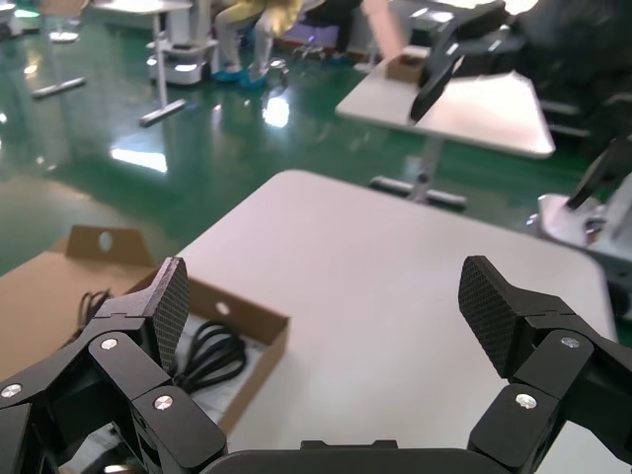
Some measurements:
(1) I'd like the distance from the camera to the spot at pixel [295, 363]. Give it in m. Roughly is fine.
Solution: Approx. 0.52 m
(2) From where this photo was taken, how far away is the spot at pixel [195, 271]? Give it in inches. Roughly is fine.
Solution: Approx. 25 in
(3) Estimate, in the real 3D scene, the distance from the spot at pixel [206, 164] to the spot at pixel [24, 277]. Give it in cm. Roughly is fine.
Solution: Approx. 209 cm
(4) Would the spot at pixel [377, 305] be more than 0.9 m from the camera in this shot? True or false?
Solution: False
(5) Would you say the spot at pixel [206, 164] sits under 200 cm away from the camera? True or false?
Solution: False
